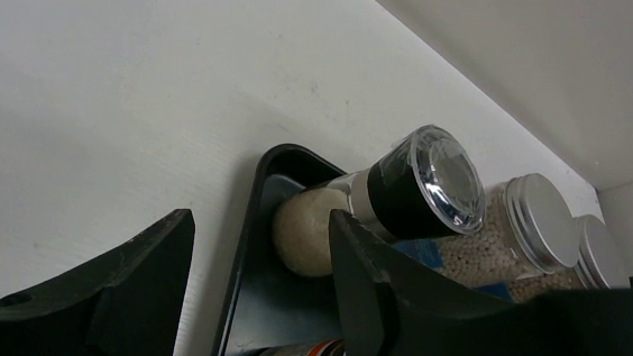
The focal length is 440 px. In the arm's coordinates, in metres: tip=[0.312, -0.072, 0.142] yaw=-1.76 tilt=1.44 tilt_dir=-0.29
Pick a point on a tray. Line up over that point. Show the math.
Tray: at (273, 309)
Spot straight below the gripper: (122, 296)
Gap right in the picture ≈ 0.102 m
Gap up in the picture ≈ 0.006 m, after correcting for the viewing angle (in raw pixels, the point is below the landing spot)
Picture right, in the arm's axes = (cos(yaw), sin(yaw)) = (cos(-1.76), sin(-1.76)) = (-0.188, -0.982)
Picture up, in the arm's axes = (-sin(yaw), cos(yaw)) = (0.982, -0.188)
Move = gap right * picture right + gap up * picture up = 0.102 * (-0.188, -0.982) + 0.006 * (0.982, -0.188) = (-0.013, -0.101) m
New position = tip + move = (0.312, -0.072) + (-0.013, -0.101) = (0.299, -0.173) m
Distance to move = sqrt((-0.013)^2 + (-0.101)^2) = 0.102 m
Lined up before moving (within 0.02 m)? 0.102 >= 0.02, so no
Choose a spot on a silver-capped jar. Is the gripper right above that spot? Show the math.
Silver-capped jar: at (524, 239)
Spot straight below the gripper: (122, 296)
Gap right in the picture ≈ 0.168 m
Gap up in the picture ≈ 0.026 m
Picture right, in the arm's axes = (cos(yaw), sin(yaw)) = (cos(-1.76), sin(-1.76)) = (-0.188, -0.982)
Picture up, in the arm's axes = (-sin(yaw), cos(yaw)) = (0.982, -0.188)
Move = gap right * picture right + gap up * picture up = 0.168 * (-0.188, -0.982) + 0.026 * (0.982, -0.188) = (-0.006, -0.170) m
New position = tip + move = (0.312, -0.072) + (-0.006, -0.170) = (0.306, -0.242) m
Distance to move = sqrt((-0.006)^2 + (-0.170)^2) = 0.170 m
Lined up (within 0.02 m)? 0.170 >= 0.02, so no
